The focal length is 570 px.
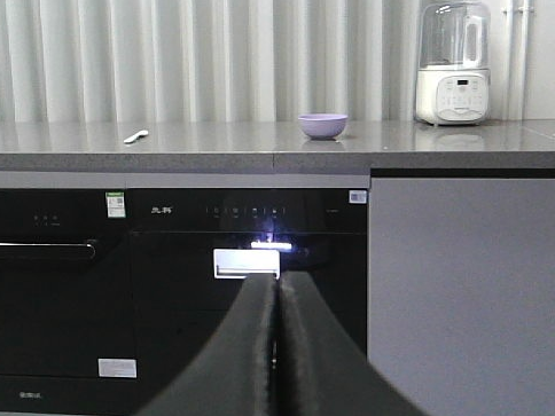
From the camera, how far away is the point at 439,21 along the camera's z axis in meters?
1.695

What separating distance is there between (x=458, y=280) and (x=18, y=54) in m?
1.626

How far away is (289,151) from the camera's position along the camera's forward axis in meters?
1.301

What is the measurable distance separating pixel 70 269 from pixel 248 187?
0.500 m

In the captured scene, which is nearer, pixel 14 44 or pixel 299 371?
pixel 299 371

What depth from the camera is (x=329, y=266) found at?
4.506 ft

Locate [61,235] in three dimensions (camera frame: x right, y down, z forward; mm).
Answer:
(-533, 67, 1415)

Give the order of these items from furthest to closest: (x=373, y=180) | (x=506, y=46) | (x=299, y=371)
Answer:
(x=506, y=46), (x=373, y=180), (x=299, y=371)

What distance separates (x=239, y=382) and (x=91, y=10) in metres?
2.063

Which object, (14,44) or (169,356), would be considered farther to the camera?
(14,44)

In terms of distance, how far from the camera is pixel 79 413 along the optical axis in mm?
1552

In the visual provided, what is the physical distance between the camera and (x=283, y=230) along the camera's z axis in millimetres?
1359

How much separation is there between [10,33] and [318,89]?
107.5cm

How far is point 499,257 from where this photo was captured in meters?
1.326

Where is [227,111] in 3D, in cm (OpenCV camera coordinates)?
(-17.1, -33.0, 192.7)

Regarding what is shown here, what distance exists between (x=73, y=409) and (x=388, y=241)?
941 millimetres

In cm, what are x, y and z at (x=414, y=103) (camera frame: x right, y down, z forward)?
(45.1, -34.4, 185.2)

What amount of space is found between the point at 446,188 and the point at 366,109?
26.78 inches

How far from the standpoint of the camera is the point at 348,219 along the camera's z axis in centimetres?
133.6

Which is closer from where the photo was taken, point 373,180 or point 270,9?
point 373,180

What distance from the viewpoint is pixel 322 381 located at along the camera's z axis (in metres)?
0.078

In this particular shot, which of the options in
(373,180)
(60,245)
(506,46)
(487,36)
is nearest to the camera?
(373,180)

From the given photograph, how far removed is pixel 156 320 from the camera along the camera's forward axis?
4.772 ft
